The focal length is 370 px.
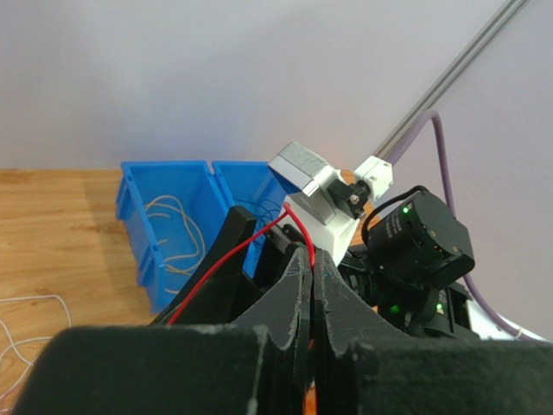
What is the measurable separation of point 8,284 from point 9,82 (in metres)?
0.283

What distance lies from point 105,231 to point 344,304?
67.0 cm

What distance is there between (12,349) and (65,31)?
1.396ft

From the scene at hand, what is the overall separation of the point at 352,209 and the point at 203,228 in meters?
0.560

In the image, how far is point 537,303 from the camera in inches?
31.08

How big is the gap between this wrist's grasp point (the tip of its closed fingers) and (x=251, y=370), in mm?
116

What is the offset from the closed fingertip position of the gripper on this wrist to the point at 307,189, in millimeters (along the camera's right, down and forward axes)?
(3, -30, 65)

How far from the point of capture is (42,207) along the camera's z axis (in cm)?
65.9

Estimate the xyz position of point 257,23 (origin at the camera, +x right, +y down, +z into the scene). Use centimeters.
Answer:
(-2.9, -30.4, 62.4)

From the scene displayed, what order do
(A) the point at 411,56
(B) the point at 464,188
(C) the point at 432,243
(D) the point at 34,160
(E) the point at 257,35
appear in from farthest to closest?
(B) the point at 464,188
(A) the point at 411,56
(D) the point at 34,160
(E) the point at 257,35
(C) the point at 432,243

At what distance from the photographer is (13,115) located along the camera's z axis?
600 millimetres

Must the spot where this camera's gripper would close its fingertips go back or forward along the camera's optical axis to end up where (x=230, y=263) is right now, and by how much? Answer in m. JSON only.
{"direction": "forward", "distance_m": 0.103}

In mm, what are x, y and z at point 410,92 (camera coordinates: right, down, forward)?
(352, -302, 945)

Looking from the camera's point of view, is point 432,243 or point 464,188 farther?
point 464,188

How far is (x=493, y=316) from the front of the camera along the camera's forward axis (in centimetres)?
34.2

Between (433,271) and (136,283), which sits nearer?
(433,271)

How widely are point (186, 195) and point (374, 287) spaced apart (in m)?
0.546

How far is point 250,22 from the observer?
61.7cm

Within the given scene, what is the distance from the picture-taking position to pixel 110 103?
2.111ft

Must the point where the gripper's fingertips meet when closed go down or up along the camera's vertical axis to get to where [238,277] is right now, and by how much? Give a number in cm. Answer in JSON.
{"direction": "down", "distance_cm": 2.8}

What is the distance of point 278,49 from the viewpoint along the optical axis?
2.240 ft

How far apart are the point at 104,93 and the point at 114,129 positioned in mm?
80

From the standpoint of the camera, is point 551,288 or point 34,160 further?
point 551,288

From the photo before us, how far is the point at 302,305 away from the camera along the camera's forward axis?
0.088 metres

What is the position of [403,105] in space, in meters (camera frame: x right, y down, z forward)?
(0.345, -0.279, 0.986)

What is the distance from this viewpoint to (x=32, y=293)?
0.571 metres

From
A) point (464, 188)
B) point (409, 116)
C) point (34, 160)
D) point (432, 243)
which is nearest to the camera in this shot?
point (432, 243)
